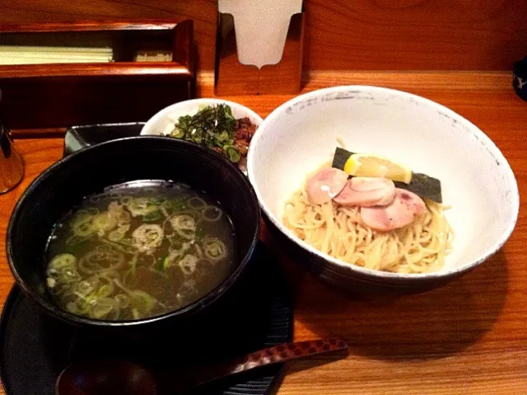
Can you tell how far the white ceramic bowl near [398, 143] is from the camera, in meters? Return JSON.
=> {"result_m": 0.680}
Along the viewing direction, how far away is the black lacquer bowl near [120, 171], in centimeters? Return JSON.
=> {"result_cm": 58.4}
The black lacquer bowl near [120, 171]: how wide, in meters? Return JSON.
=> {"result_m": 0.179}
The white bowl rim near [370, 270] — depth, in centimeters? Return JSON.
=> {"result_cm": 51.2}
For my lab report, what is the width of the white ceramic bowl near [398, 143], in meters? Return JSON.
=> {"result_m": 0.228}
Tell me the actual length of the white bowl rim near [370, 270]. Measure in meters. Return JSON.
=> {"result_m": 0.189}
